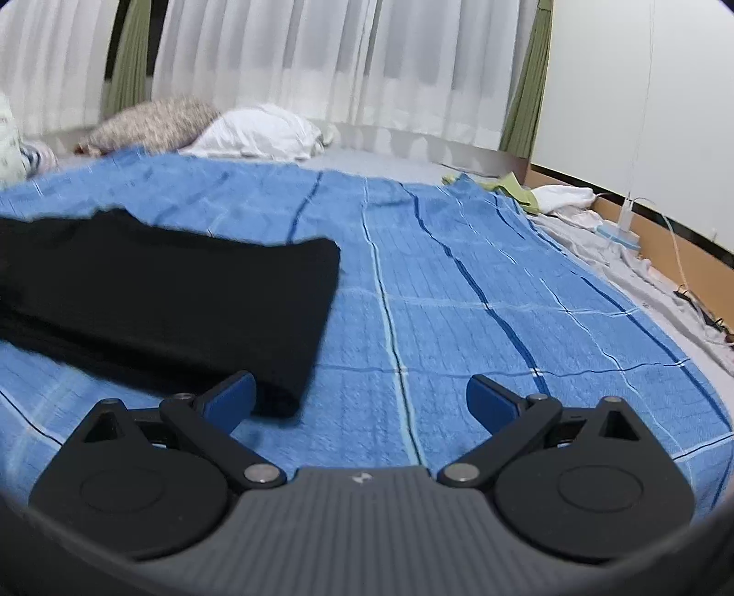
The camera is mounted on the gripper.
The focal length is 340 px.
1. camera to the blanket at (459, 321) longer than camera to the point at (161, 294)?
yes
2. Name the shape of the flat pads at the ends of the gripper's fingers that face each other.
Roughly rectangular
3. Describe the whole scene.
A bed with a blue cover patterned with white and dark blue lines fills most of the view, with a piece of black fabric lying on its left side. Pillows or bundled cloth rest at the far end in front of white sheer curtains and green drapes, and a white wall rises on the right. A dark gripper with two open fingers is in the foreground.
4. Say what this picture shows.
A two-fingered gripper faces a bed with a blue striped and checked cover, on which a dark piece of fabric is lying.
